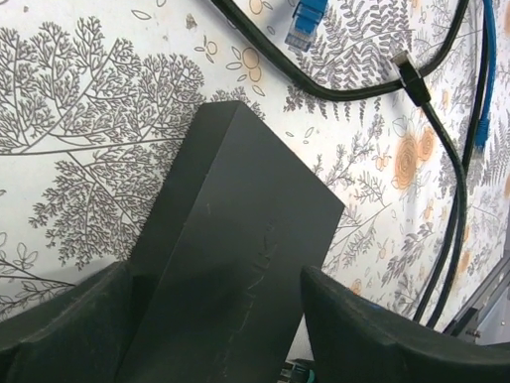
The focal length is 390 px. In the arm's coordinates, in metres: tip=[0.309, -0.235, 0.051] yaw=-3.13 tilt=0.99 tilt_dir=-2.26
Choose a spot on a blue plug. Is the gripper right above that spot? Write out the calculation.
Blue plug: pixel (309, 14)
Where the gripper would land: (206, 271)
Offset right in the image ≈ 0.068 m
Offset up in the image ≈ 0.110 m
Image right, in the arm's axes = (cos(yaw), sin(yaw)) = (cos(-3.13), sin(-3.13)) = (-1.000, -0.012)
Image up, in the arm's axes = (-sin(yaw), cos(yaw)) = (0.012, -1.000)
Move = offset right × image right + offset up × image up = 0.068 × (-1.000, -0.012) + 0.110 × (0.012, -1.000) = (-0.067, -0.111) m
Goal = tip + move = (0.309, -0.235) + (-0.067, -0.111) = (0.242, -0.346) m
Distance to move = √((-0.067)² + (-0.111)²) = 0.130 m
Lined up (within 0.02 m)? 0.130 ≥ 0.02, so no
